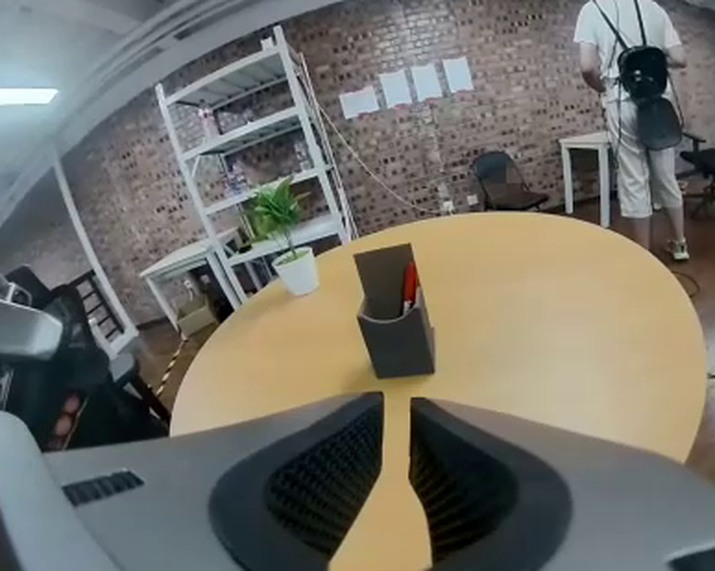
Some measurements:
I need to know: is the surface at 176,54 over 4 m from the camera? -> No
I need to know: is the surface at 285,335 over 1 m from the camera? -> No
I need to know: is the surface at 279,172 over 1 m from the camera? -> Yes
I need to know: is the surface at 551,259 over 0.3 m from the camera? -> Yes
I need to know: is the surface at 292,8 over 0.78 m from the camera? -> Yes
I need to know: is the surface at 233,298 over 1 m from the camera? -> Yes
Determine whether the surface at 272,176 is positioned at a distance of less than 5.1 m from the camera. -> Yes
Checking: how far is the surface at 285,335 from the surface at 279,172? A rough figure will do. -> Around 2.2 m, point to point.
